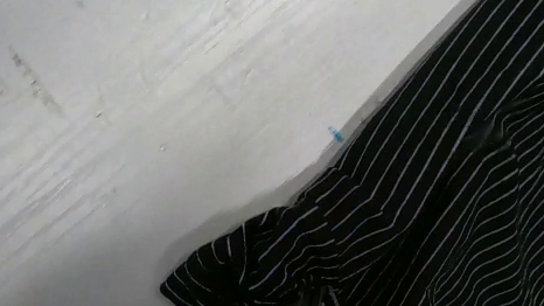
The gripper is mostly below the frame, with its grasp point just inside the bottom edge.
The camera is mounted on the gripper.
lateral correction for the striped cloth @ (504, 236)	right by 0.068 meters
the striped cloth depth along approach from the jaw tips	0.024 meters
